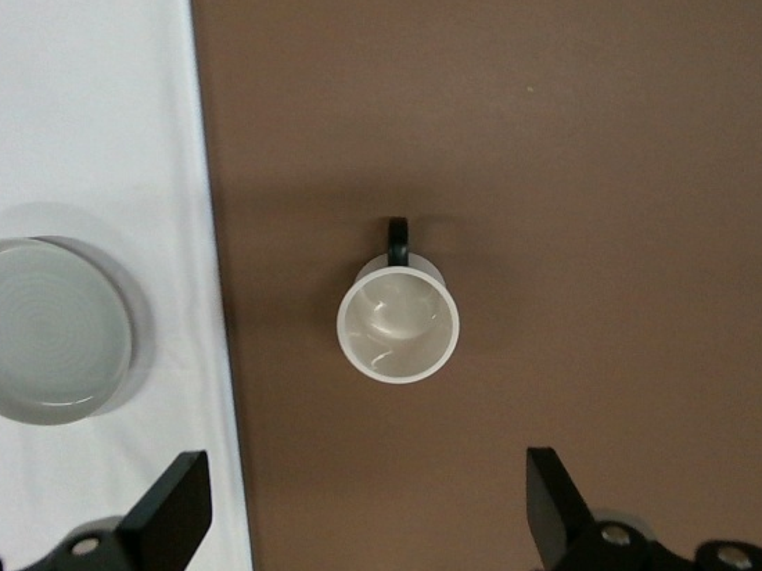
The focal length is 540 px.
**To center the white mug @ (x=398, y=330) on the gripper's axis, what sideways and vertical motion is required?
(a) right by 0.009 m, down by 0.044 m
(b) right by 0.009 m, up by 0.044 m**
a

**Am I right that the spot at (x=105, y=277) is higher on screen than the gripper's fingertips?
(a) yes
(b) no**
a

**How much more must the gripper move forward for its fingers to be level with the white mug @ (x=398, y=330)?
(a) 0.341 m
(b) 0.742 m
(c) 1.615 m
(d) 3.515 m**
a

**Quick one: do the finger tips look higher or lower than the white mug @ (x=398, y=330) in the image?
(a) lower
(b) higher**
a

